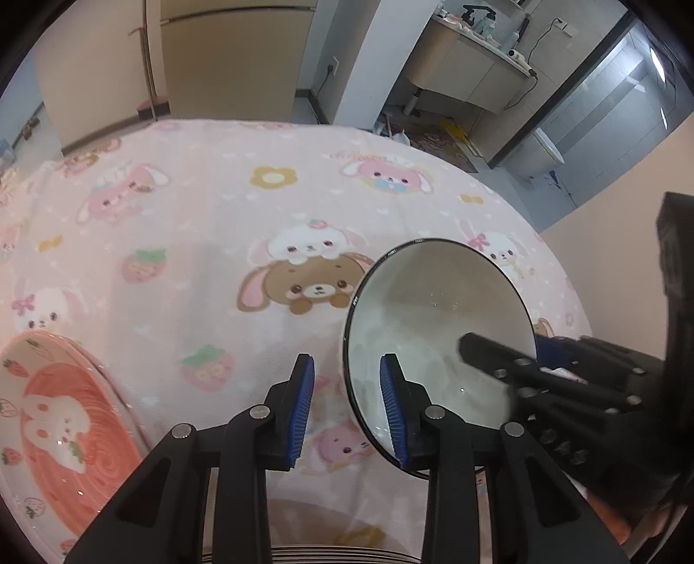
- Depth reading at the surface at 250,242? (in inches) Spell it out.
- Six inches
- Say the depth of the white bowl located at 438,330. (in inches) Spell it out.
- Six inches
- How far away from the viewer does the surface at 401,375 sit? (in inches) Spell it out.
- Four inches
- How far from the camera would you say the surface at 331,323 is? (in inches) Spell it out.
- Six inches
